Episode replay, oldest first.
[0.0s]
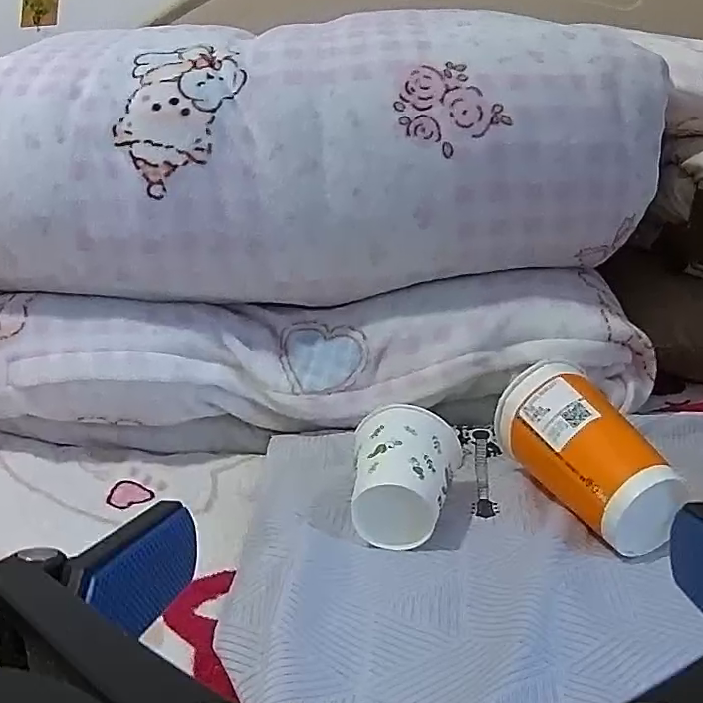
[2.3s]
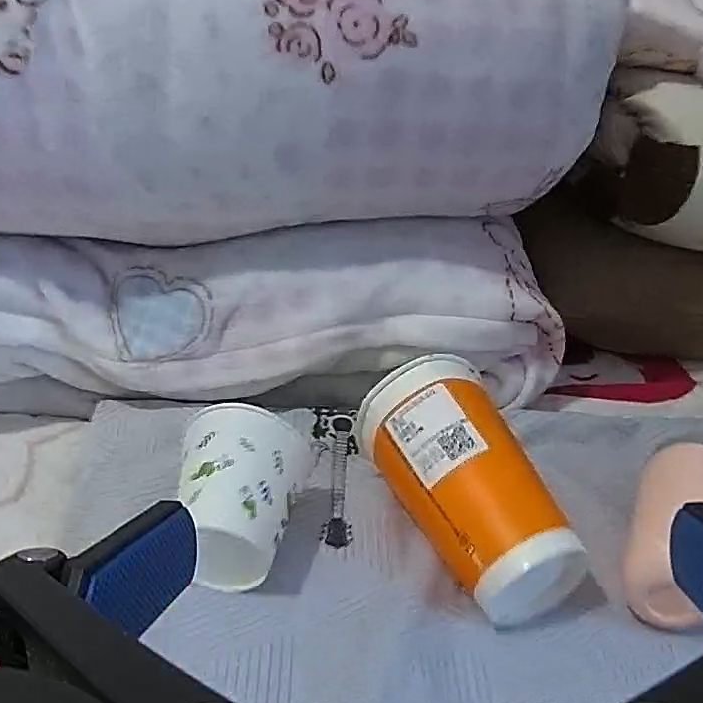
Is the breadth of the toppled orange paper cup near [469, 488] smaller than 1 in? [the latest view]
no
